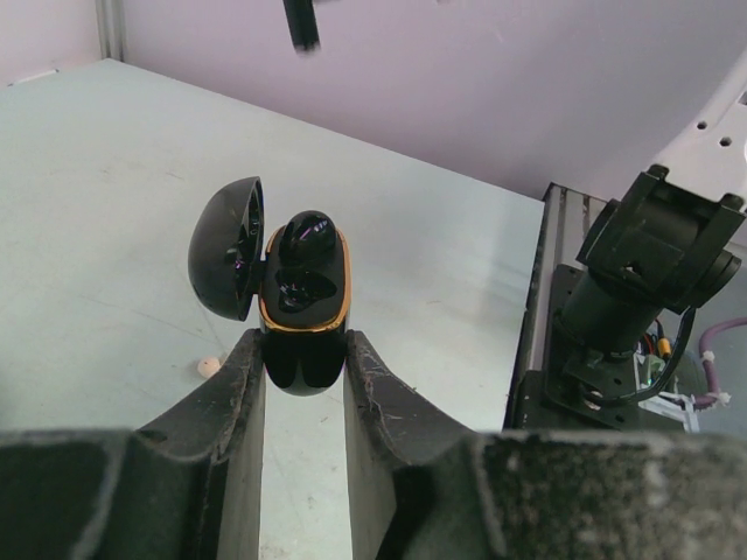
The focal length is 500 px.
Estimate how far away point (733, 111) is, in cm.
32.2
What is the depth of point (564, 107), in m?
0.629
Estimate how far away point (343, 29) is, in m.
0.681
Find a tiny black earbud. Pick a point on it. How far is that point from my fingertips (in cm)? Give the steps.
Where the fingertips would meet: at (310, 340), depth ≈ 14.9 cm
Tiny black earbud: at (306, 242), depth ≈ 12.8 cm
Forward = object depth - fingertip depth = 12.8 - 14.9 = -2.1 cm
Right of the fingertips ≈ -0.1 cm
Down from the fingertips ≈ -2.8 cm
Distance = √(forward² + right² + down²) = √((-2.1)² + (-0.1)² + (-2.8)²) = 3.5 cm
